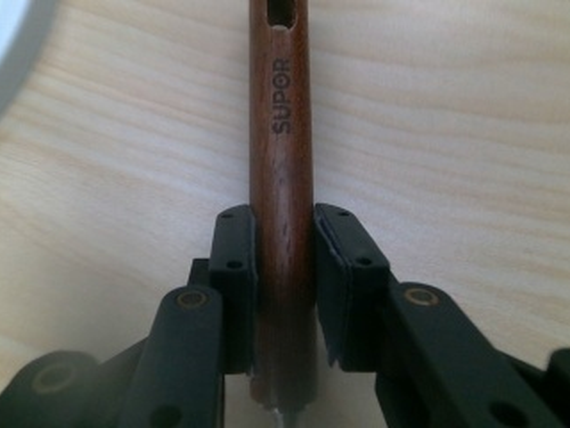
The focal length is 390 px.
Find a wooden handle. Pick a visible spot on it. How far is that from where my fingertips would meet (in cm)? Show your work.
Where the fingertips would meet: pixel (277, 236), depth: about 11.2 cm
Wooden handle: pixel (282, 387), depth: about 8.5 cm
Forward = object depth - fingertip depth = 8.5 - 11.2 = -2.7 cm
Right of the fingertips: about -0.1 cm
Down from the fingertips: about 3.2 cm
Straight-line distance = sqrt(forward^2 + right^2 + down^2) = sqrt((-2.7)^2 + (-0.1)^2 + 3.2^2) = 4.2 cm
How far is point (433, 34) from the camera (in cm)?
13.1
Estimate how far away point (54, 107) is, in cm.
13.2
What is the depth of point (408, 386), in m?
0.06
